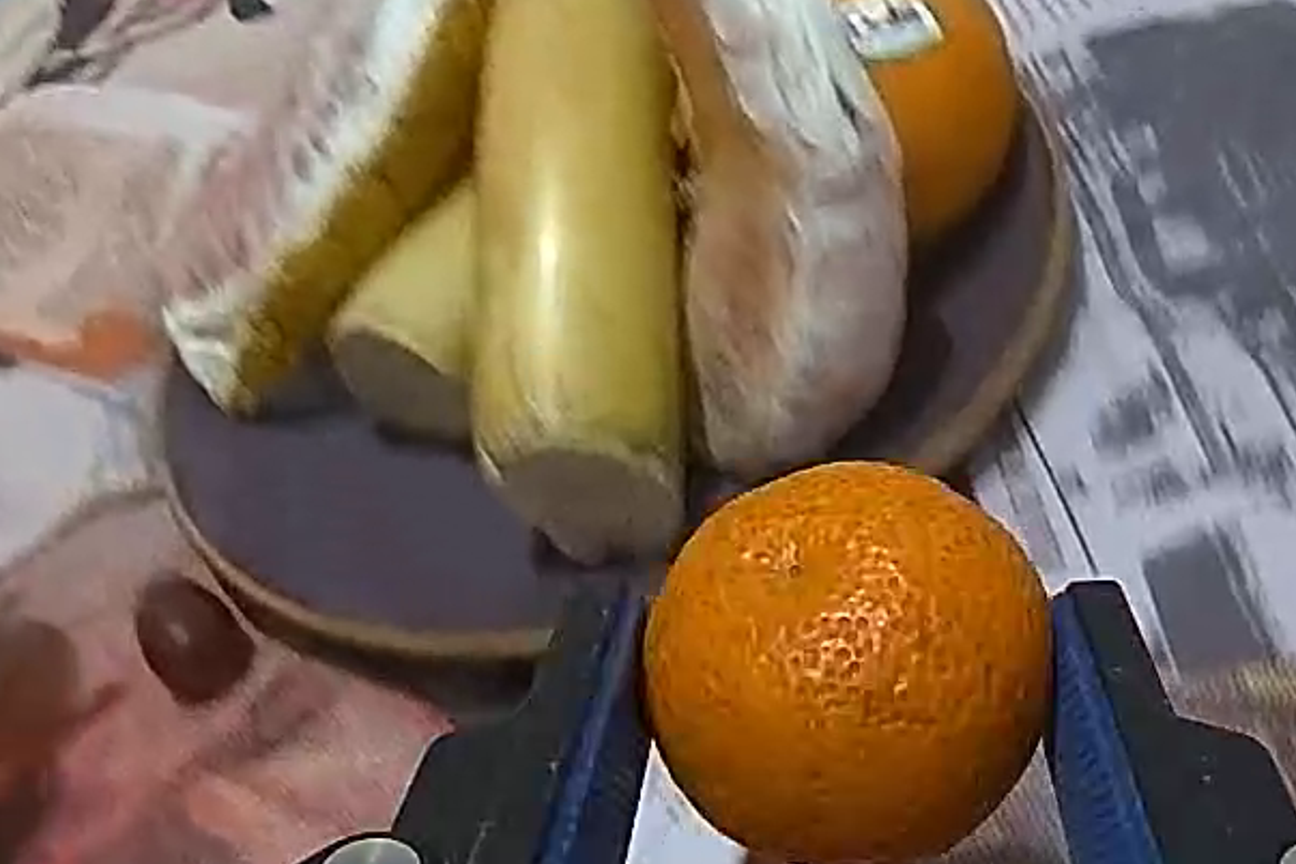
(1) Suppose a robot drags the orange near column 843, row 637 a little to the right. Relative to the image, is that toward the centre or away from the centre?
Solution: Away from the centre.
(2) If the orange near column 843, row 637 swapped spots with whatever lies at the centre of the frame, would the orange near column 843, row 637 head right or left?
Solution: Left.
